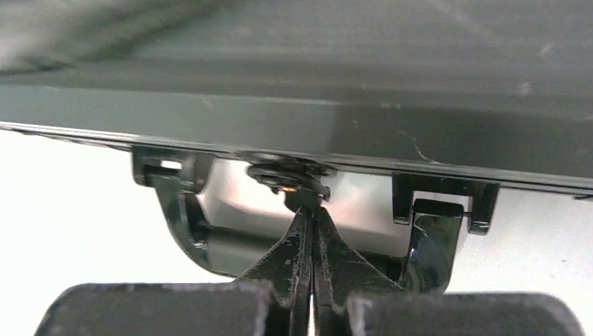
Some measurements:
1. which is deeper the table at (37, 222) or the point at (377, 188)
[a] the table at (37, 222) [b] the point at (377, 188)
a
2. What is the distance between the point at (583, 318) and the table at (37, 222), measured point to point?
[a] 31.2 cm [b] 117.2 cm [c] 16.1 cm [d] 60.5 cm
a
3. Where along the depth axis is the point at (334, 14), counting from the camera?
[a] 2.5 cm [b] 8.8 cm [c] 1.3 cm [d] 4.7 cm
b
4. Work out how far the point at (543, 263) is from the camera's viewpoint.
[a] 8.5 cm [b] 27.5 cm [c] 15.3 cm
c
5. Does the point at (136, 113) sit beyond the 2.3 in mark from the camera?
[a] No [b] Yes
b
